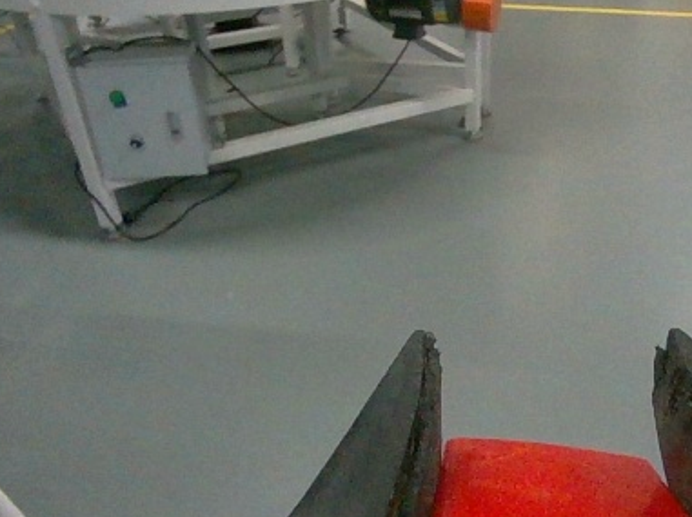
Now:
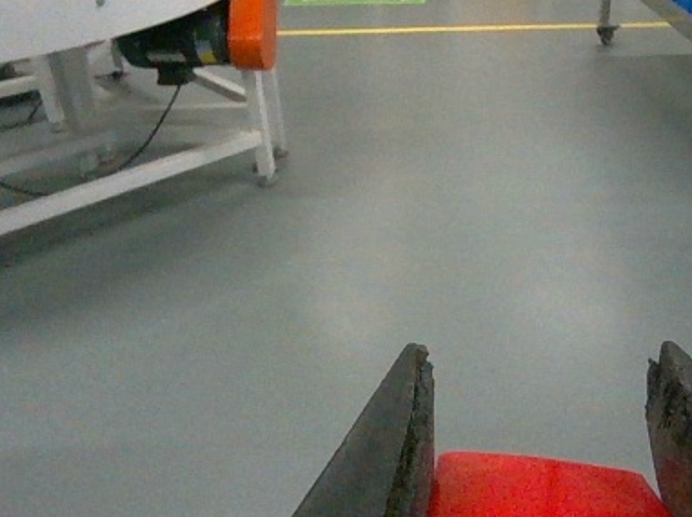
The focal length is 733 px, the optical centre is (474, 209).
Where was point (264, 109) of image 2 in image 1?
[479, 70]
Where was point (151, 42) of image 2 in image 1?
out of view
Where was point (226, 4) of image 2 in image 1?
out of view
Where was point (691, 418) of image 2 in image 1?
on the gripper
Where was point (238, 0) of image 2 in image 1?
out of view
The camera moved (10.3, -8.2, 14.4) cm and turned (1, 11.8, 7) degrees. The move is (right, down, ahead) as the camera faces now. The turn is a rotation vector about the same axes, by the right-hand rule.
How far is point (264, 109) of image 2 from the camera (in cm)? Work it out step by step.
In image 1: (479, 70)
Lens distortion: small
Corrected for the turn = (479, 70) rotated by (-1, -11.8, -7) degrees = (310, 90)
Parallax in x = 310 - 264 = 46 px
Pixels from centre = 310 - 474 = -164 px
Depth = (focal length * move right - pixels from centre * move ahead) / parallax = (733 * 10.3 - (-164) * 14.4) / 46 = (7549.9 - (-2361.6)) / 46 = 9911.5 / 46 = 215.5 cm
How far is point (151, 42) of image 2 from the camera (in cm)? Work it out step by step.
In image 1: out of view, so can't triangulate
Depth by eye ≈ 187.8 cm
